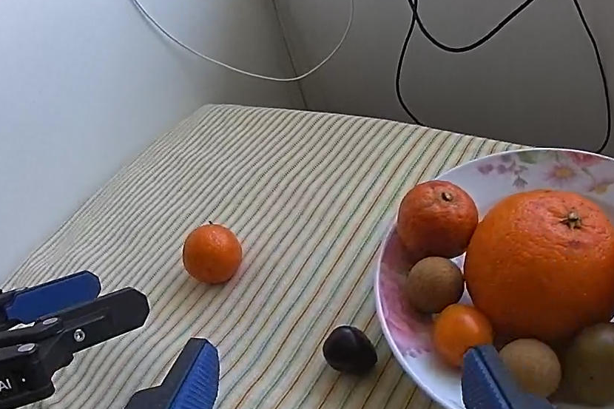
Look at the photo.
If the small orange fruit at column 461, row 334 rolls and bumps the dark fruit at column 349, row 349, does the dark fruit at column 349, row 349 get pushed right or left as the camera sees it?
left
Rotating the picture 90 degrees counterclockwise, which would sit farther right, the dark fruit at column 349, row 349 or the mandarin at column 438, row 219?
the dark fruit
Assuming grippers parked at each side edge of the image and the closer one picks things up, will the right gripper pick up the small orange fruit at column 461, row 334?
yes
If the photo were rotated 360 degrees, which side would the mandarin at column 438, row 219 end up on, right or left?
right
